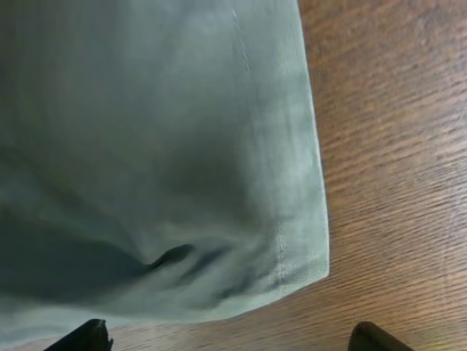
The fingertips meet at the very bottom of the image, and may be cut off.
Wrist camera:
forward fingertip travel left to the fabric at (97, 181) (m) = 0.063
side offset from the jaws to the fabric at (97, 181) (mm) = left: 52
